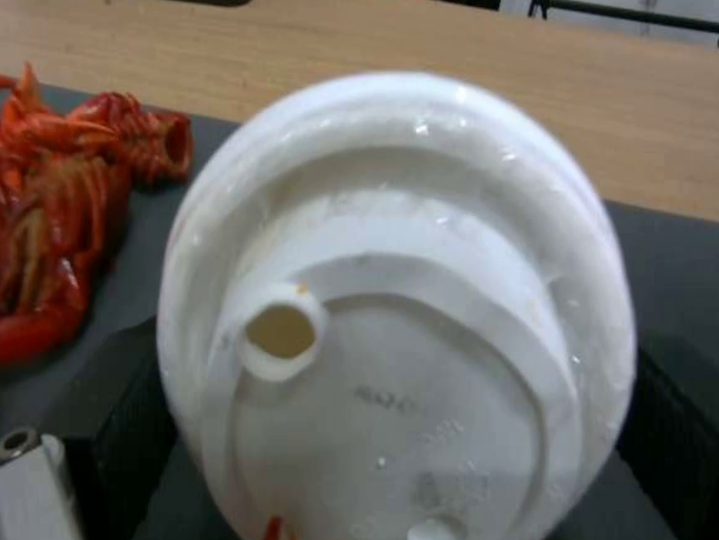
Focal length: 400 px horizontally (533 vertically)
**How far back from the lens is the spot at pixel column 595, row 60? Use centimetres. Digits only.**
34.4

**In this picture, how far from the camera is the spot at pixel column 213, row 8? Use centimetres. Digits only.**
34.9

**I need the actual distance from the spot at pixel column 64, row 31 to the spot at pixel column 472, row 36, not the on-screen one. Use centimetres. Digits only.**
33.0

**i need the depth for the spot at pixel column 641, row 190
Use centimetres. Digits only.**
22.9

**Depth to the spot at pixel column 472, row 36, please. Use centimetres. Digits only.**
35.7

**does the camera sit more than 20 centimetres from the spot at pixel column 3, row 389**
No.

